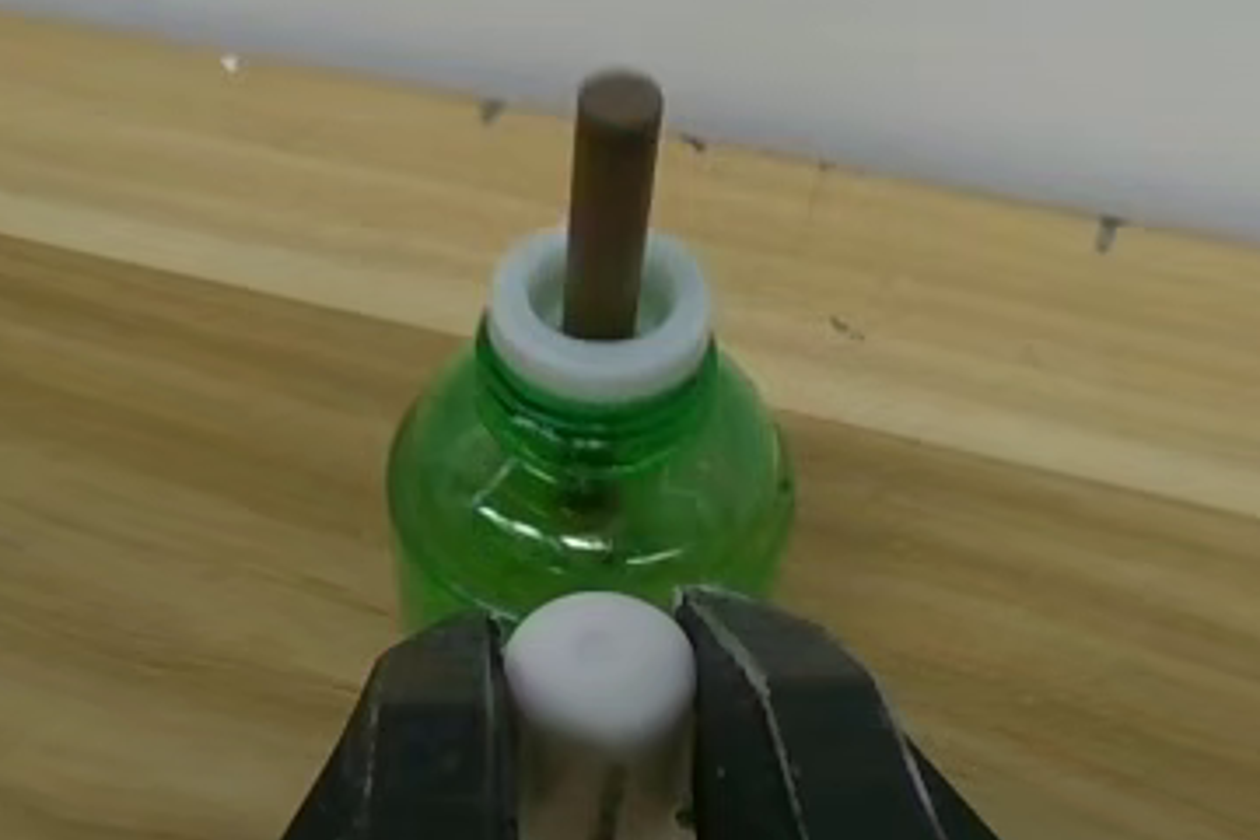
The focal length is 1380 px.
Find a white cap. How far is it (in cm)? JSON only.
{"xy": [600, 673], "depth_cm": 8.9}
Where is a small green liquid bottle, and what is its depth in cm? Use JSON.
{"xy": [561, 463], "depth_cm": 11.3}
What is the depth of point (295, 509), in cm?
19.2
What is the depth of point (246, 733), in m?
0.171
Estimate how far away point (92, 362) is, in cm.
21.0
